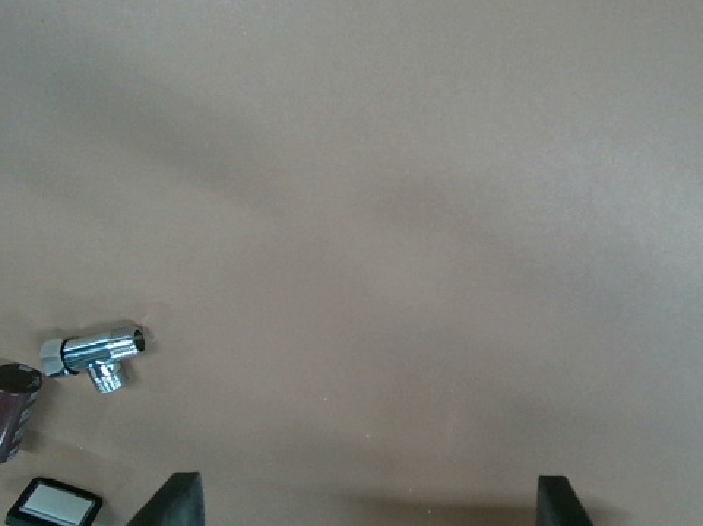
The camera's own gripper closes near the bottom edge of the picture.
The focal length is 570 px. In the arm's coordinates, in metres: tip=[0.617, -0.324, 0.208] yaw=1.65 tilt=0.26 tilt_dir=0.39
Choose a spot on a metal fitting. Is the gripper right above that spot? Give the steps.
Metal fitting: pixel (100, 352)
Where the gripper would land: (360, 280)
Gap right in the picture ≈ -0.164 m
Gap up in the picture ≈ -0.034 m
Picture right, in the arm's axes = (cos(yaw), sin(yaw)) = (cos(1.65), sin(1.65)) = (-0.079, 0.997)
Picture up, in the arm's axes = (-sin(yaw), cos(yaw)) = (-0.997, -0.079)
Move = gap right × picture right + gap up × picture up = -0.164 × (-0.079, 0.997) + (-0.034) × (-0.997, -0.079) = (0.047, -0.161) m
New position = tip + move = (0.617, -0.324) + (0.047, -0.161) = (0.664, -0.485) m
Distance to move = √(0.047² + (-0.161)²) = 0.168 m
Lined up (within 0.02 m)? 0.168 ≥ 0.02, so no
